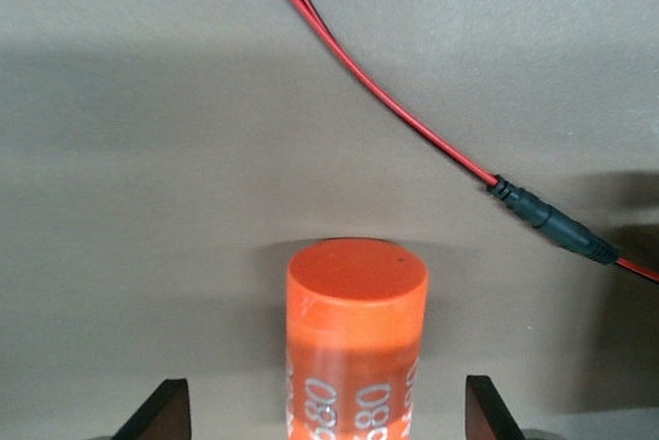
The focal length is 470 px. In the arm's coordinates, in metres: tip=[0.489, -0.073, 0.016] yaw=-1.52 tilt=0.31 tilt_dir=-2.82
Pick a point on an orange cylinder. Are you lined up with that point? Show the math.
Orange cylinder: pixel (357, 364)
Spot straight below the gripper: (330, 387)
Gap right in the image ≈ 0.009 m
Gap up in the image ≈ 0.023 m
Image right, in the arm's axes = (cos(yaw), sin(yaw)) = (cos(-1.52), sin(-1.52)) = (0.051, -0.999)
Image up, in the arm's axes = (-sin(yaw), cos(yaw)) = (0.999, 0.051)
Move = gap right · image right + gap up · image up = 0.009 · (0.051, -0.999) + 0.023 · (0.999, 0.051) = (0.023, -0.008) m
New position = tip + move = (0.489, -0.073) + (0.023, -0.008) = (0.512, -0.081) m
Length of the move = √(0.023² + (-0.008)²) = 0.024 m
Lined up (within 0.02 m)? 0.024 ≥ 0.02, so no
